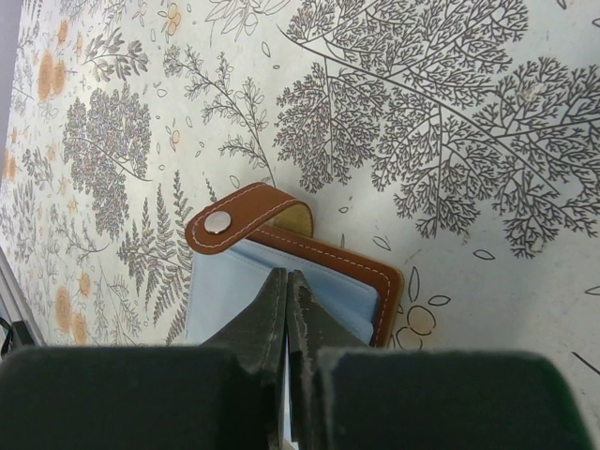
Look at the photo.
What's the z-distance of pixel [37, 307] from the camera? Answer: Looks like 391 millimeters.
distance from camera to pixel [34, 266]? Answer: 398 millimeters, roughly.
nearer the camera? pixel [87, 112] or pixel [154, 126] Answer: Pixel [154, 126] is closer to the camera.
